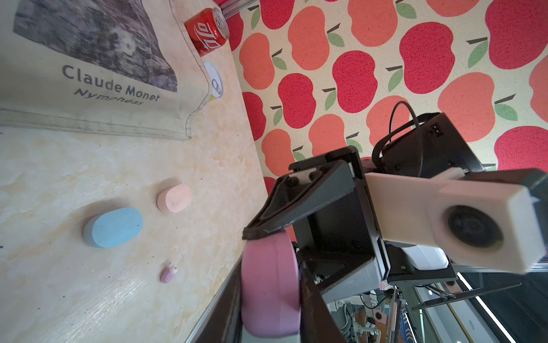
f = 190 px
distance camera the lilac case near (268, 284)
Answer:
About 8.0 cm.
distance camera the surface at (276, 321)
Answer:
About 7.7 cm.
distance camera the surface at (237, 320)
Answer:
About 7.6 cm.
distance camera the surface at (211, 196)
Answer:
About 45.3 cm.
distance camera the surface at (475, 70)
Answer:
About 55.6 cm.
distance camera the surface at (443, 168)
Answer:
About 16.0 cm.
